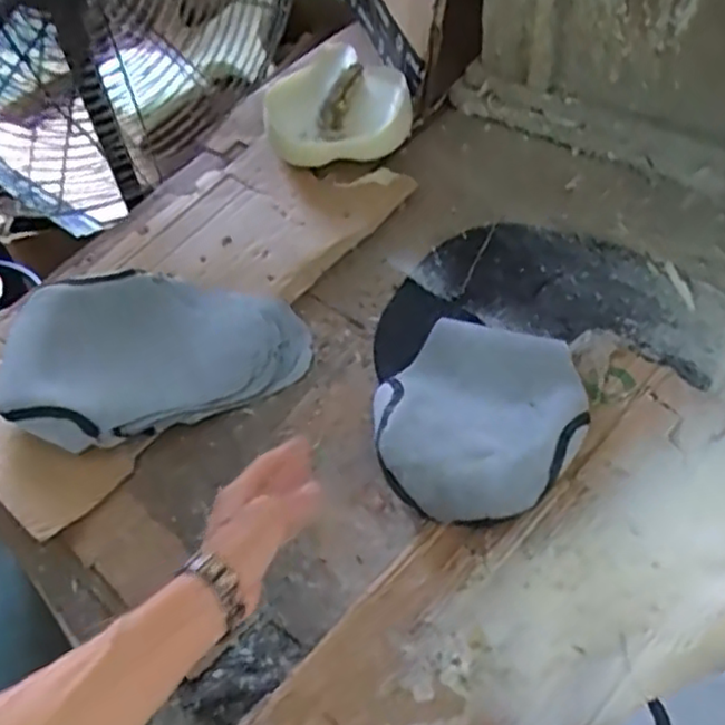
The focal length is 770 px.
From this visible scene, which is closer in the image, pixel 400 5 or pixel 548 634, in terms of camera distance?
pixel 548 634

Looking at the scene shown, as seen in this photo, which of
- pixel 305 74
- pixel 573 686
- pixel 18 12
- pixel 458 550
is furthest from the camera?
pixel 305 74

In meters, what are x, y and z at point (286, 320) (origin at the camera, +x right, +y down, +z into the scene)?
(-0.086, -0.047, 0.875)

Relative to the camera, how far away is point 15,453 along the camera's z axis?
32.13 inches

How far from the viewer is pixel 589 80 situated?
3.268ft

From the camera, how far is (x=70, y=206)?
126.0 centimetres

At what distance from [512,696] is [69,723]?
1.184 ft

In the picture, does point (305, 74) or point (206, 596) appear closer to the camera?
point (206, 596)

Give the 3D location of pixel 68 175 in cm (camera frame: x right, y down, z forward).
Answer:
(-44.1, -28.1, 116.1)

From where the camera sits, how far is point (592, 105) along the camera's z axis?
1011mm

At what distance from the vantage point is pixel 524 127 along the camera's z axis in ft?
3.52

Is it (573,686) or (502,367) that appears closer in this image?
(573,686)

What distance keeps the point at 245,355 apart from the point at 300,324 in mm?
78

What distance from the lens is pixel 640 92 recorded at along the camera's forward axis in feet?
3.18

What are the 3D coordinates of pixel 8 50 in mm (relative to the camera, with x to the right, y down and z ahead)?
(-474, -417, 1035)

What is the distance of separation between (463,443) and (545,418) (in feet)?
0.29

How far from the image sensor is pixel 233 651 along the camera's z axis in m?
0.70

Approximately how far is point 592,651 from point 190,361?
0.48 meters

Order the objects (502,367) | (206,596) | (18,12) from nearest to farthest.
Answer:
(206,596)
(502,367)
(18,12)

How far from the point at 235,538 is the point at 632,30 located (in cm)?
76.8

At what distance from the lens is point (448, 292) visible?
2.965ft

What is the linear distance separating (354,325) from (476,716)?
17.15 inches

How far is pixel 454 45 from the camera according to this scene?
3.396 feet
